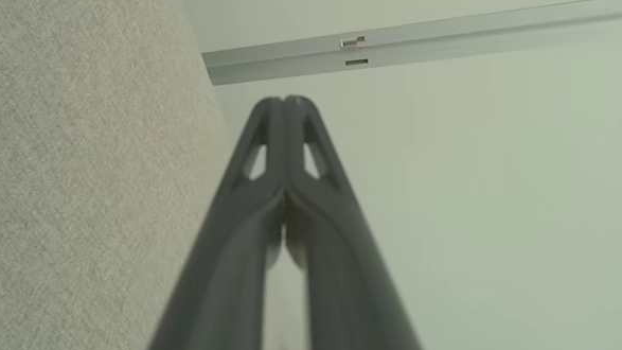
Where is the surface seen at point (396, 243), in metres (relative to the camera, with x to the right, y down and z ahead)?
(0.174, 0.132, 1.092)

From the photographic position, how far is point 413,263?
113.8 cm

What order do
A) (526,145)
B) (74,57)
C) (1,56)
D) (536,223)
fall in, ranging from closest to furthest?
(1,56), (74,57), (526,145), (536,223)

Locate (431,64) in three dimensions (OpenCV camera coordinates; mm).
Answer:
(188, -172, 794)

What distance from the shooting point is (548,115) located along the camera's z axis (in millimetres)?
857

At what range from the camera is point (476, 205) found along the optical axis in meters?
1.009

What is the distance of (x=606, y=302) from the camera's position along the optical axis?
1.203 metres

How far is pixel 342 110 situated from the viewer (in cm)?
86.4

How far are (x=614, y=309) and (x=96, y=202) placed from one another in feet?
4.105

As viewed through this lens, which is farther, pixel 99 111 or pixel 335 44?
pixel 335 44

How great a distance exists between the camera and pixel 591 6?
2.338ft

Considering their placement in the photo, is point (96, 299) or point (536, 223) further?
point (536, 223)

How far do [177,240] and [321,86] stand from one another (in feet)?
1.712

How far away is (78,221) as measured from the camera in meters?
0.246

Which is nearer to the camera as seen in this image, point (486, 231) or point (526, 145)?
point (526, 145)

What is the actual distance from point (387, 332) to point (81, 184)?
0.724 ft

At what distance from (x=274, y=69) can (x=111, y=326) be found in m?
0.591

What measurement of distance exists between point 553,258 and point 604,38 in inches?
20.01

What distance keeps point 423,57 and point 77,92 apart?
0.629 meters

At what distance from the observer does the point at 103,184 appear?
0.881ft

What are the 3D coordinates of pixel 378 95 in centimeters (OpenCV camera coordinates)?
(11.3, -13.0, 84.0)

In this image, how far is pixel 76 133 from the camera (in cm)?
24.5

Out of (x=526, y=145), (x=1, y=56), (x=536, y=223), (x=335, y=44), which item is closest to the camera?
(x=1, y=56)
